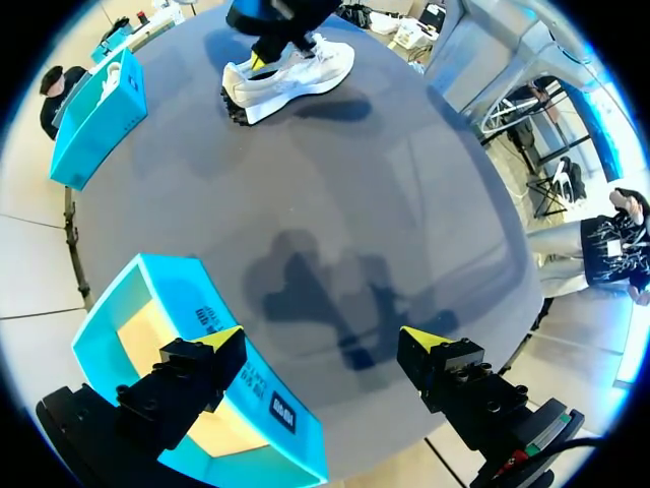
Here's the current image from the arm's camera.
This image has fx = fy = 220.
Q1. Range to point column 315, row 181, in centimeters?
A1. 33.0 centimeters

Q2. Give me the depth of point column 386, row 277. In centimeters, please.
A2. 32.9 centimeters

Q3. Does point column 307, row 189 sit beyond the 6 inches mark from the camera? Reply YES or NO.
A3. YES

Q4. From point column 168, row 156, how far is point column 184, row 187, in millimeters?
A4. 95 millimeters

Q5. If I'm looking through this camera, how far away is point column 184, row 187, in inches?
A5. 12.2 inches

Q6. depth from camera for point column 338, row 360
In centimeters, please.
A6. 31.3 centimeters

